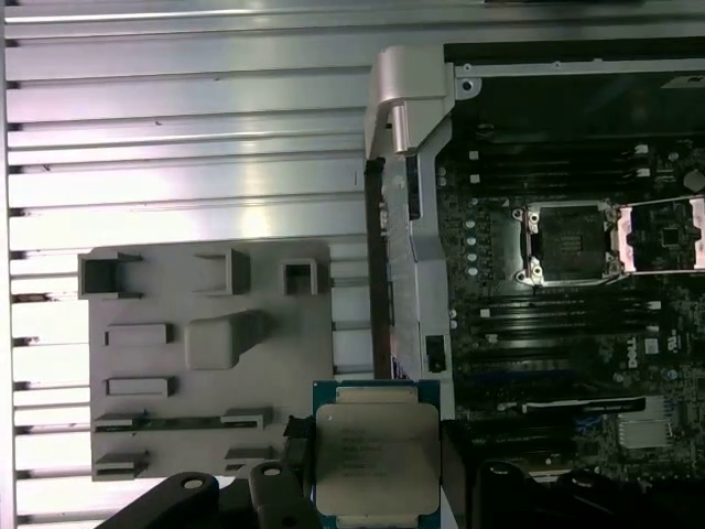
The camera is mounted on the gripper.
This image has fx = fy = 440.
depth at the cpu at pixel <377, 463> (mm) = 145
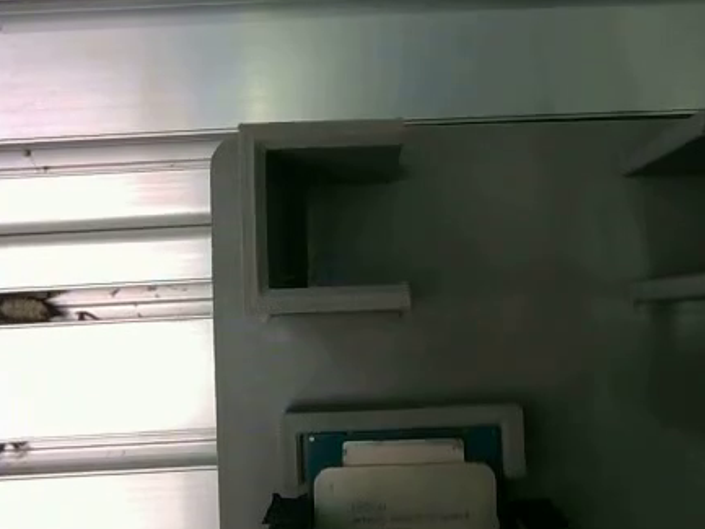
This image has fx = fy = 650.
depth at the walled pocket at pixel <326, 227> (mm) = 167
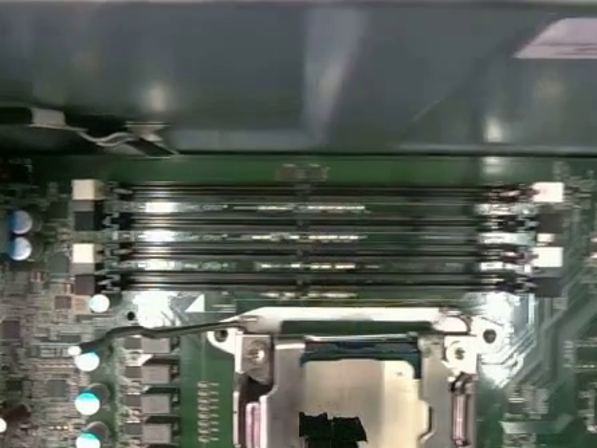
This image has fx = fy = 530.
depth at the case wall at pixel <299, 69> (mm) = 99
